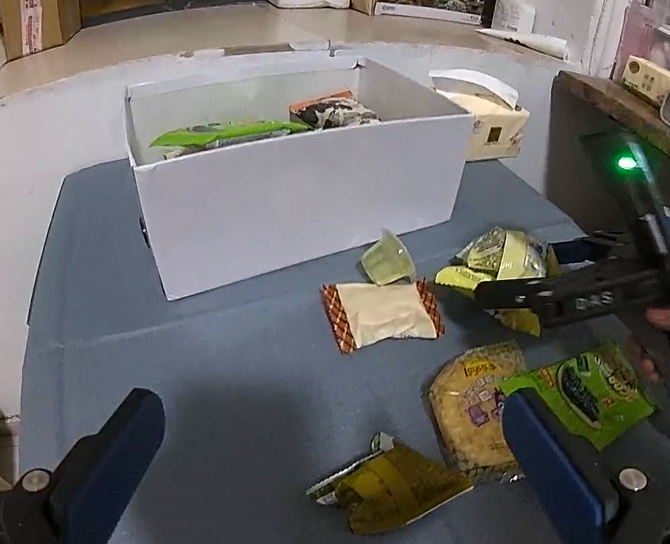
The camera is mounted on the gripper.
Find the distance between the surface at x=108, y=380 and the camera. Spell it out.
Two hundred forty-five millimetres.

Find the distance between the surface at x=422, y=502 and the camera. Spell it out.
One hundred eighty-four millimetres.

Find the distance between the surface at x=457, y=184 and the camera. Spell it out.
Three hundred seventy-five millimetres.

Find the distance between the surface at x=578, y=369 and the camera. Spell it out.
Two hundred forty-eight millimetres.

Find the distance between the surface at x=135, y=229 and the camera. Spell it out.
Three hundred sixty-four millimetres.

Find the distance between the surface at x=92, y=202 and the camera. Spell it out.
Three hundred ninety-seven millimetres.

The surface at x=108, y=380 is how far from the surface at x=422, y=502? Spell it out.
Two hundred fourteen millimetres.

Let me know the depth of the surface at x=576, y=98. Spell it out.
Six hundred ninety-two millimetres.

